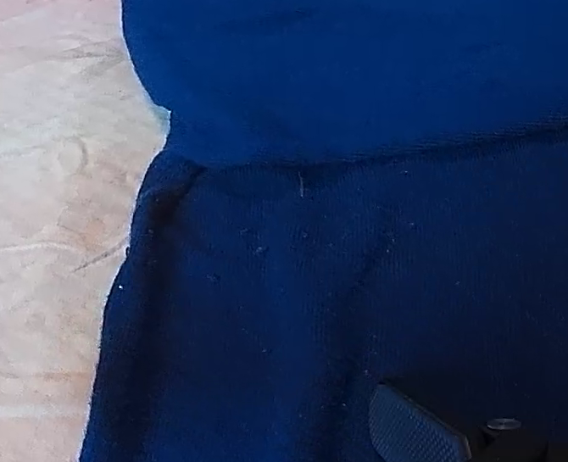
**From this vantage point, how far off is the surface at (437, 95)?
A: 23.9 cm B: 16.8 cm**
A

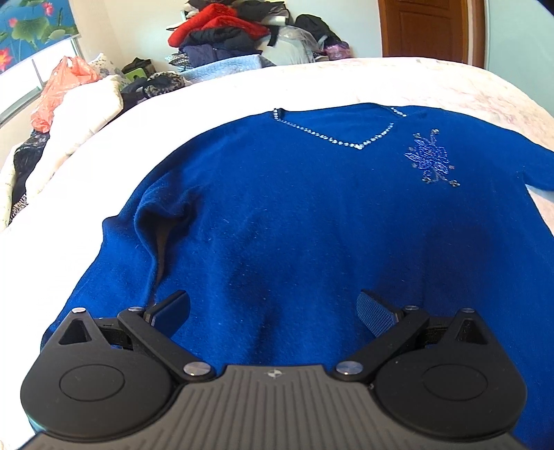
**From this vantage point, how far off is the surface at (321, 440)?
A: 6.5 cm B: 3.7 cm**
B

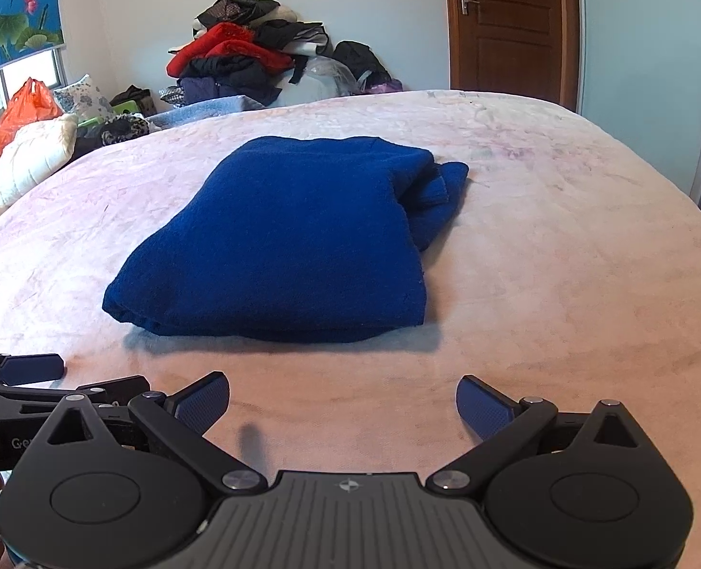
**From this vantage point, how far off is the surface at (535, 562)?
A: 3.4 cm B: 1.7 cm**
A

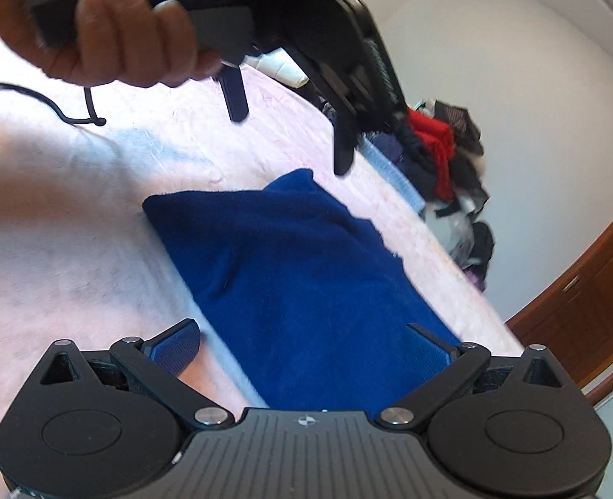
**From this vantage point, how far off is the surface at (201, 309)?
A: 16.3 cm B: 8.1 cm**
A

